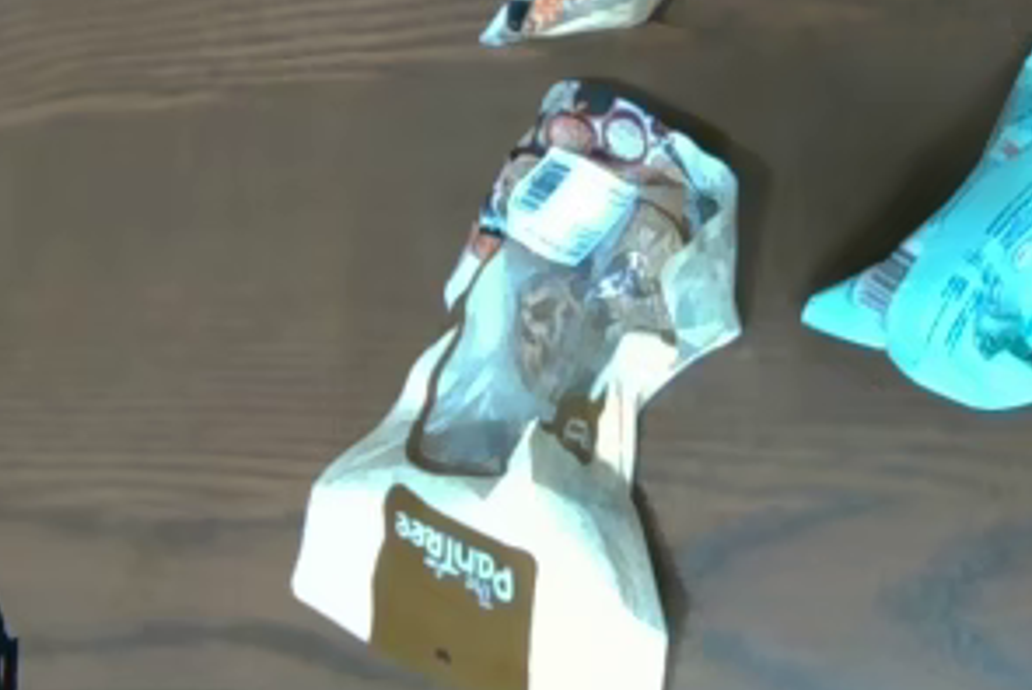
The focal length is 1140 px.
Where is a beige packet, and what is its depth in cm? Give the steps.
Pixel: (477, 558)
Edges: (467, 688), (590, 84)
Size in the image = √((590 - 467)² + (688 - 84)²) = 616 px
Physical size ≈ 22.1 cm
Depth = focal length × physical size / size in the image = 1140 × 22.1 / 616 = 40.9 cm
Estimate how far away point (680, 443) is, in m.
0.408
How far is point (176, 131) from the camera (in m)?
0.528
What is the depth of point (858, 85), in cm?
42.7
